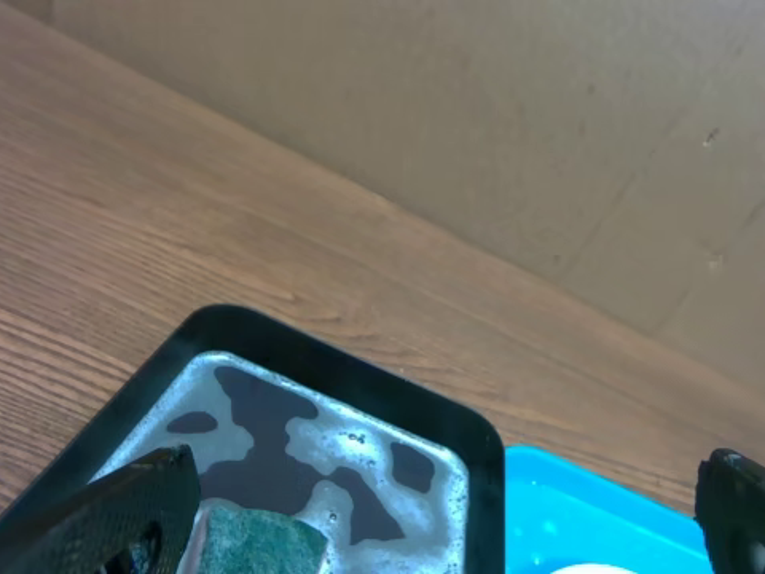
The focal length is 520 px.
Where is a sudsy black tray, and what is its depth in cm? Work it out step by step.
Pixel: (329, 444)
Edge pixels: (96, 416), (503, 465)
Span in pixels = sqrt((503 - 96)**2 + (465 - 416)**2) = 410 px
True span ~ 20.3 cm
Depth = focal length * true span / span in pixels = 520 * 20.3 / 410 = 25.7 cm
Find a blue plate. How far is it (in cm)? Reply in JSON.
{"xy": [580, 520], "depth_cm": 33.8}
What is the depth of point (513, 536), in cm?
30.2
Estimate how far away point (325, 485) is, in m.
0.264
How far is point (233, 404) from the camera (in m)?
0.275
